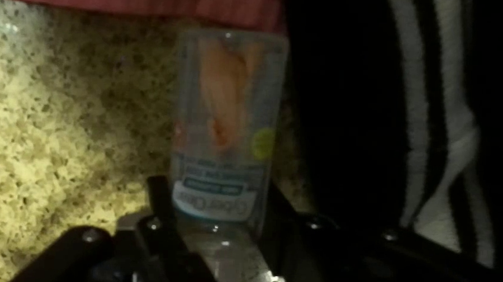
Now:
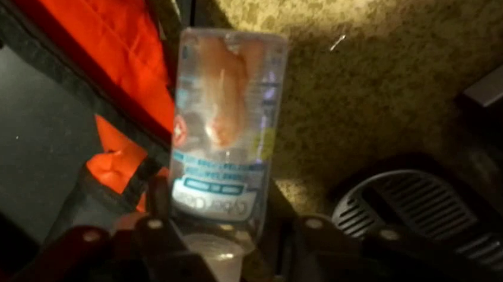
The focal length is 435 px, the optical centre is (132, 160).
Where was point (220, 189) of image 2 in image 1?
moved
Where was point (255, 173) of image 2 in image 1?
moved
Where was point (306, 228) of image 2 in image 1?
on the gripper
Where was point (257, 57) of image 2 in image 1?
moved
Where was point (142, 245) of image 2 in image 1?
on the gripper
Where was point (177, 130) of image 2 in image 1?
moved
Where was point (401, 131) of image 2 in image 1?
out of view
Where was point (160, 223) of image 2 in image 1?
on the gripper
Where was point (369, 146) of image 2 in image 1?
out of view
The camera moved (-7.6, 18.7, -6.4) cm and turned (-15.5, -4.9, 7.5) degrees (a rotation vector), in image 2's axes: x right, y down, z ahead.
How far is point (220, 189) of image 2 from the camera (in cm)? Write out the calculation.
In image 1: it moved, so can't triangulate
Depth ≈ 13.8 cm
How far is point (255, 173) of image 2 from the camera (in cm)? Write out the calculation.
In image 1: it moved, so can't triangulate
Depth ≈ 13.9 cm
